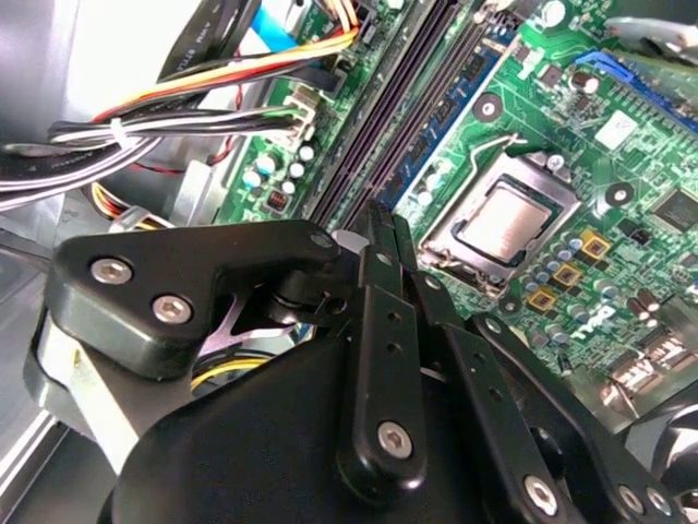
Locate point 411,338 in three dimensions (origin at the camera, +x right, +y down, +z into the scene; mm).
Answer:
(14, 17, 93)

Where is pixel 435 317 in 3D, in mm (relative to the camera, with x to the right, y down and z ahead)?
(23, 15, 114)

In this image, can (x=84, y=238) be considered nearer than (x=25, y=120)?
Yes

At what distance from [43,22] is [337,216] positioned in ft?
0.50

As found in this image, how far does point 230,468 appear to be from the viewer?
0.06 meters

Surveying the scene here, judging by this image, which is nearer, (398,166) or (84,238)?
(84,238)

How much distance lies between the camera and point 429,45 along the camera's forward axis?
0.532 feet

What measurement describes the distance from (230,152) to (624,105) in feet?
0.56

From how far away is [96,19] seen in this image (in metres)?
0.18

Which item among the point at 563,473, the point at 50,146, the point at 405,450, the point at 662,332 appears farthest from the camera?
the point at 662,332

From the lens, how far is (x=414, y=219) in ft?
0.68

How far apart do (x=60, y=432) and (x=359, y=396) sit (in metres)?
0.19

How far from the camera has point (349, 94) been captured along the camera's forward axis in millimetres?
176

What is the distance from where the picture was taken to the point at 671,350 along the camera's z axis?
233 millimetres

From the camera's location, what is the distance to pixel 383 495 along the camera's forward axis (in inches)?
2.46

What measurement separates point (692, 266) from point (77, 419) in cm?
25.9

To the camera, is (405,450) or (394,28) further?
(394,28)

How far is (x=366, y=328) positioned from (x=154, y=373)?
4.1cm

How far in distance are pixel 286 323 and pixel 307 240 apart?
0.02m

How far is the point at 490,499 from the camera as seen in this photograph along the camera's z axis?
2.75 inches

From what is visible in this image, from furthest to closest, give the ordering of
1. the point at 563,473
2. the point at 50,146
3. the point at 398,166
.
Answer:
the point at 398,166 → the point at 50,146 → the point at 563,473

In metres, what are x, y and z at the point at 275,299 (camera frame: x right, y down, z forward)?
(-0.019, 0.011, 0.113)

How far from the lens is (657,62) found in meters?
0.13
